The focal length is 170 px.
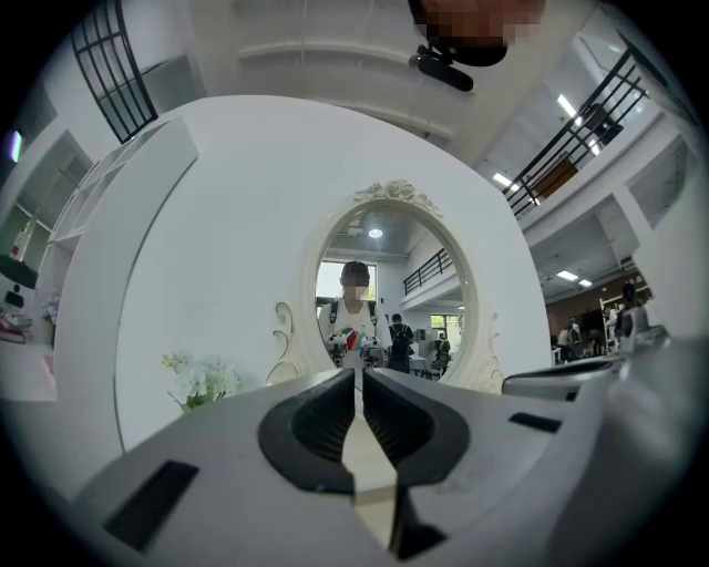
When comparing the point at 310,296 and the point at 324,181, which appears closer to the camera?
the point at 310,296

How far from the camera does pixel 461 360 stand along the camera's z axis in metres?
0.39

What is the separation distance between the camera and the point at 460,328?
0.43 m

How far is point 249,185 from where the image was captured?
48.1cm

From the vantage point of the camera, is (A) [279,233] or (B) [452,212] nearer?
(A) [279,233]

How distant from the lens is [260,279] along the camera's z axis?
37.5 centimetres

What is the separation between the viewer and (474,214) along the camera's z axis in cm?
61.6

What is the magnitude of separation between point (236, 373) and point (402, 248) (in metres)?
0.55

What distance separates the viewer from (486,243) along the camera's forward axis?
560 millimetres

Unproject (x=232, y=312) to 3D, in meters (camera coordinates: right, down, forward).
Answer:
(-0.295, 0.067, 0.340)

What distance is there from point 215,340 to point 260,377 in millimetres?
143

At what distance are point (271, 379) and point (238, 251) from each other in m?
0.34

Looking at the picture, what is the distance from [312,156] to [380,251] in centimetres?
49.3

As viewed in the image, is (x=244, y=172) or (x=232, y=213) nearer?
(x=232, y=213)

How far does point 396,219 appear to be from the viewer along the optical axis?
0.53 metres

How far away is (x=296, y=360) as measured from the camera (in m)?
0.32

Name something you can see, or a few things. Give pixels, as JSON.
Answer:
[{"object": "mirror", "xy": [377, 289]}]

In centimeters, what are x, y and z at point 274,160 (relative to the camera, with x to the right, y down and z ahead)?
(-33.1, -50.3, 53.9)
